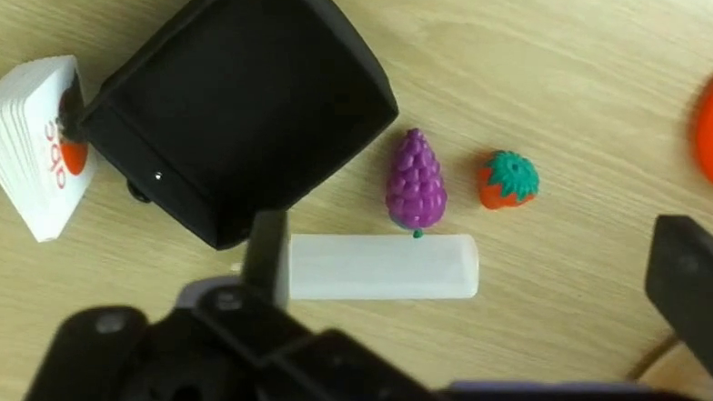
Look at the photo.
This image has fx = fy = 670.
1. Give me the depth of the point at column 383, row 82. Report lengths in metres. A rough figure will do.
around 0.43 metres
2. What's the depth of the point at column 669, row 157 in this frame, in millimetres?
around 540 millimetres
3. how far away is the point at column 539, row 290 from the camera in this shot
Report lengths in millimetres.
around 593 millimetres
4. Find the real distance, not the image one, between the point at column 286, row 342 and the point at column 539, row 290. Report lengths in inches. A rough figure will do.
around 21 inches
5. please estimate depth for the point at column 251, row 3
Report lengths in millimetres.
around 448 millimetres
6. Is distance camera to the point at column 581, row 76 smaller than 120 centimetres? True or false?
true
